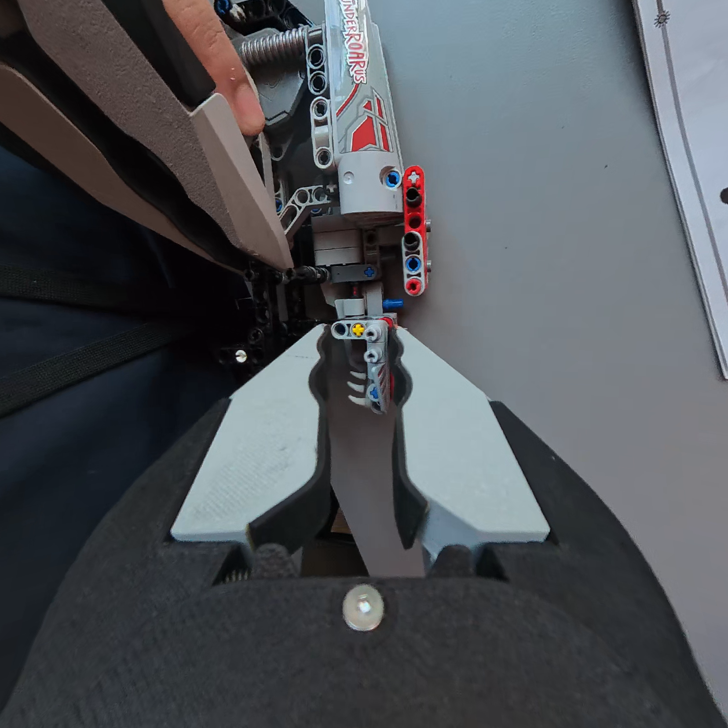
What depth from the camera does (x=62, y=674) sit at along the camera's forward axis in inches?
1.82

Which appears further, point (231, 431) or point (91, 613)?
point (231, 431)

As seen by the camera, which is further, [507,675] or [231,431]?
[231,431]

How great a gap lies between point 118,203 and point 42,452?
12.2cm

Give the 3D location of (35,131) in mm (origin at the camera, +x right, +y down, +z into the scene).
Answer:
(-103, -73, 110)

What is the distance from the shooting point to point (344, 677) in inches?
1.71

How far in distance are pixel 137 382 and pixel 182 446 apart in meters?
0.144

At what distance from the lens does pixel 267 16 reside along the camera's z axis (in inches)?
5.21

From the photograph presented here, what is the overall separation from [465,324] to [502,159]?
73 millimetres

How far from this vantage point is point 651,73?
0.411 feet

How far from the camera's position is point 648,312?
0.484 feet

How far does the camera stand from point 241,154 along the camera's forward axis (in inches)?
4.43

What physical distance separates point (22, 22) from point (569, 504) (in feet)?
0.595

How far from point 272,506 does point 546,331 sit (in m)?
0.146

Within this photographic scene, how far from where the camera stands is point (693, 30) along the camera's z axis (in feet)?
0.387

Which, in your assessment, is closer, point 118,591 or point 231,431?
point 118,591

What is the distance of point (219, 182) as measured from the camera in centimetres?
11.1

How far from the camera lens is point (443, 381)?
0.336ft

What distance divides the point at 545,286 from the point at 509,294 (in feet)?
0.049

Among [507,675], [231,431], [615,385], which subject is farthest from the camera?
[615,385]

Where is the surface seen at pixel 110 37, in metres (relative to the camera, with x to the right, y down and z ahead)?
(-0.061, -0.078, 0.085)

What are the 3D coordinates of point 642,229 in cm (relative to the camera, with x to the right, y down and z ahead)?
(11.0, -5.4, 14.1)

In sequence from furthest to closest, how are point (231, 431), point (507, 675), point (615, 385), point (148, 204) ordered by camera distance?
point (615, 385) → point (148, 204) → point (231, 431) → point (507, 675)
